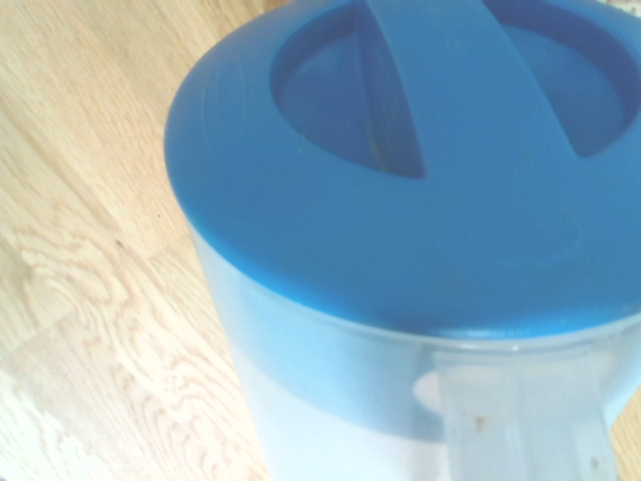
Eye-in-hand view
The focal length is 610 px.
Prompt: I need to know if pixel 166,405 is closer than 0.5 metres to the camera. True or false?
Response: true

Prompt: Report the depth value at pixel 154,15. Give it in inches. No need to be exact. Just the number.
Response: 13

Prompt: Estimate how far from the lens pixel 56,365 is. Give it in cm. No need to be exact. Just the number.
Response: 38

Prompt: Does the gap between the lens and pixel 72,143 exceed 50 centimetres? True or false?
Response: false

